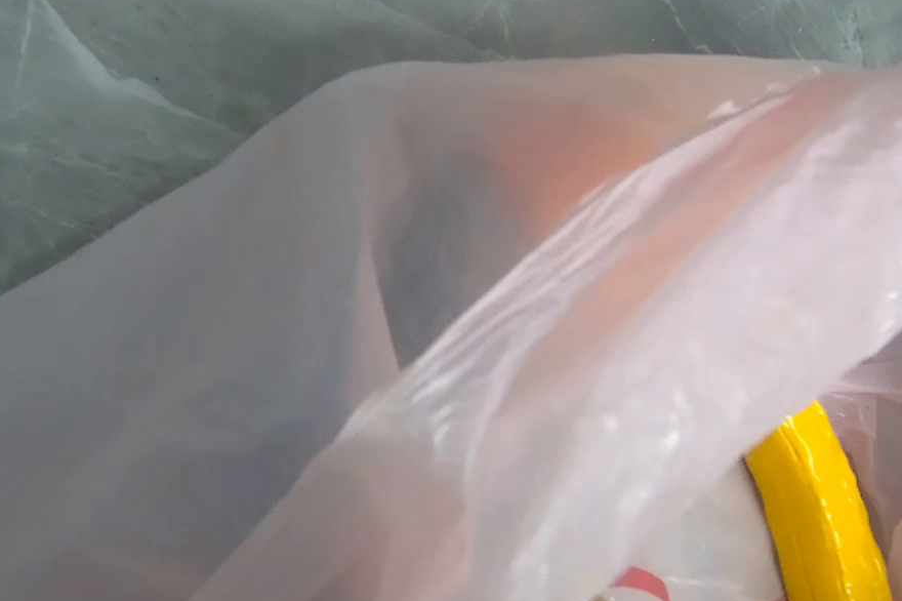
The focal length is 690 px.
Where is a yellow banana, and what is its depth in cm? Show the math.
Pixel: (803, 475)
Edges: (789, 597), (885, 568)
Size in the image = √((885 − 789)² + (597 − 568)²) = 100 px
Actual size ≈ 3.1 cm
Distance from the camera = focal length × actual size / size in the image = 690 × 3.1 / 100 = 21.4 cm
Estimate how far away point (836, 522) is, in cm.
21.7
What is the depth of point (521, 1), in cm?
24.2
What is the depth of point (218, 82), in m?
0.182
